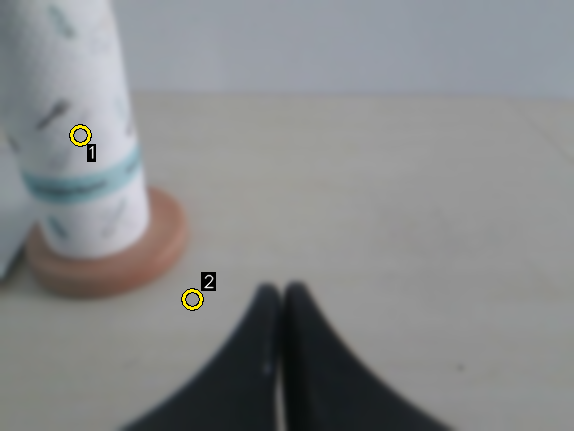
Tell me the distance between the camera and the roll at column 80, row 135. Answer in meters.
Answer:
Approx. 0.27 meters.
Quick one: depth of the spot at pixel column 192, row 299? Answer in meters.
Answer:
Approx. 0.34 meters.
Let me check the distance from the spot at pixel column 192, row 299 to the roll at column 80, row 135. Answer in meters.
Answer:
Approx. 0.14 meters.
